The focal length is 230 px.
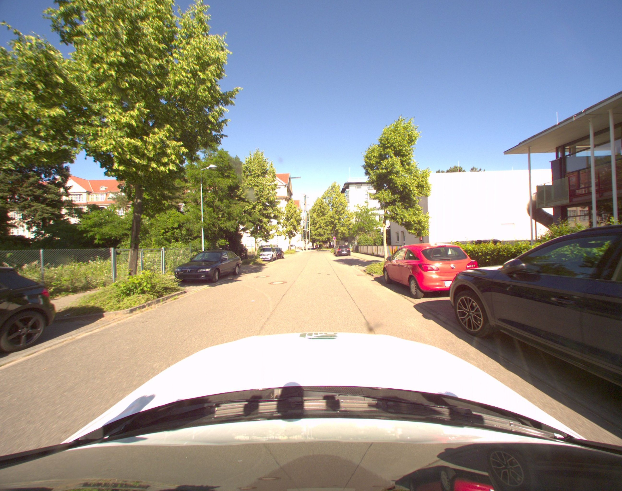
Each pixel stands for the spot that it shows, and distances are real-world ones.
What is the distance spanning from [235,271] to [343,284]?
271 inches

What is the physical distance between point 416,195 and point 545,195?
895 cm

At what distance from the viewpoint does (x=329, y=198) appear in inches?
1768

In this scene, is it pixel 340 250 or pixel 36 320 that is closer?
pixel 36 320

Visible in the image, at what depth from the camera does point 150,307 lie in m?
6.38

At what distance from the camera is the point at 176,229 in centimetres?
1936

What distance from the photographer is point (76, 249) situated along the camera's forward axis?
1624cm

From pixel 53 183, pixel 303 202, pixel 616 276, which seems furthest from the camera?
pixel 303 202

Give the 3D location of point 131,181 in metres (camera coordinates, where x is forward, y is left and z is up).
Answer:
(5.26, 4.15, 1.40)

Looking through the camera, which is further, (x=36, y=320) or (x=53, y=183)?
(x=53, y=183)

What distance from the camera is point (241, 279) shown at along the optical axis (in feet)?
36.3

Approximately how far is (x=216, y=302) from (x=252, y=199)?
587 inches

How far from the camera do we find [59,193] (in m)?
25.2

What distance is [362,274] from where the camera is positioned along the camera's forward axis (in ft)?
38.1

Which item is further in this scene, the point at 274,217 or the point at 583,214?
the point at 274,217

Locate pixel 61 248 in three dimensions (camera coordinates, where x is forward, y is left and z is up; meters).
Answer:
(18.34, 20.01, -0.32)

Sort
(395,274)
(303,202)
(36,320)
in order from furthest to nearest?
1. (303,202)
2. (395,274)
3. (36,320)

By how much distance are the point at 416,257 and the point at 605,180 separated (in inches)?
466

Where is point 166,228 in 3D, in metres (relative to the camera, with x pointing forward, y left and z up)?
(18.47, 11.83, 1.22)

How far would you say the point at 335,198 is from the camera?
142 ft

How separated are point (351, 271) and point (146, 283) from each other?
9256mm

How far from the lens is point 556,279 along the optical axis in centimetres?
248

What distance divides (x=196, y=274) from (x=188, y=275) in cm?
66
